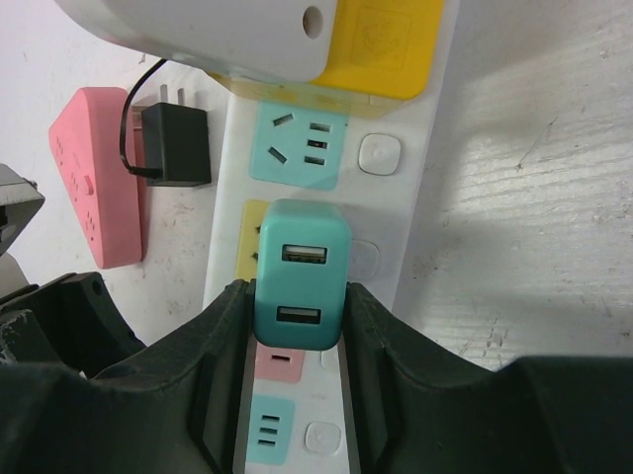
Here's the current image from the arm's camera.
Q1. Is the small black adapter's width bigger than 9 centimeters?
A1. no

